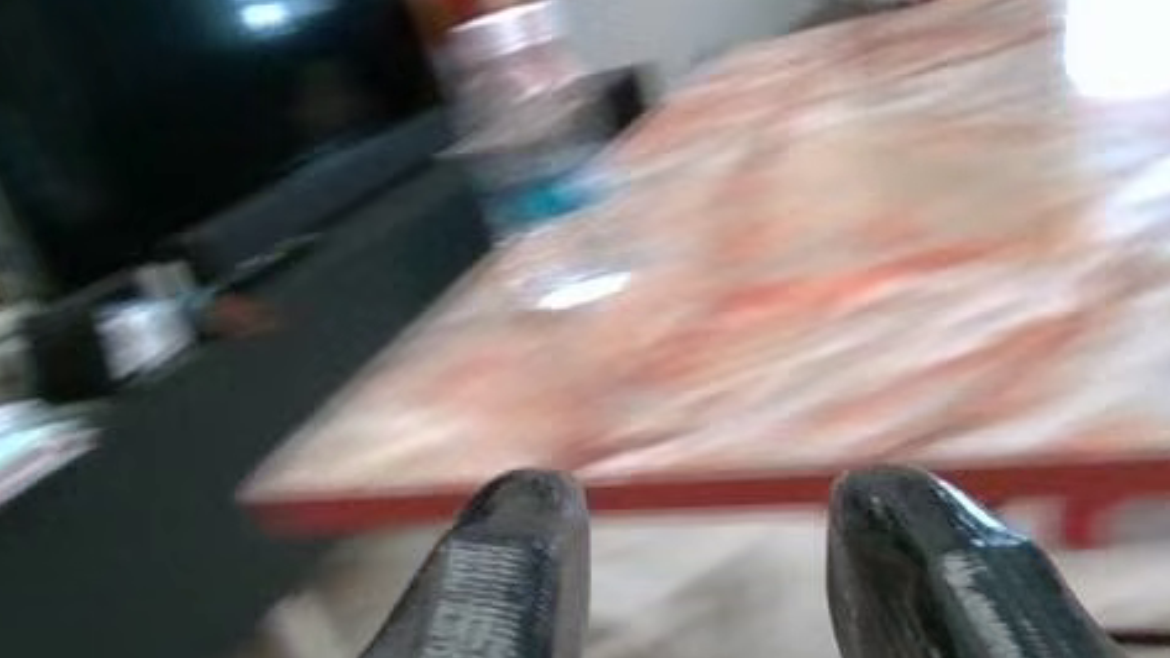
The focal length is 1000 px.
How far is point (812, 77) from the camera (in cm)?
82.8
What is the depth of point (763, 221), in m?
0.539
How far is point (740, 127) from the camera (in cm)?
74.6
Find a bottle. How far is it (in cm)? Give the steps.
Position in the image: (528, 107)
Opposite edges: (491, 16), (587, 303)
Apparent span = sqrt((587 - 491)**2 + (303 - 16)**2) = 303 px
True span ~ 13.7 cm
Distance from the camera = focal length * true span / apparent span = 1000 * 13.7 / 303 = 45.2 cm
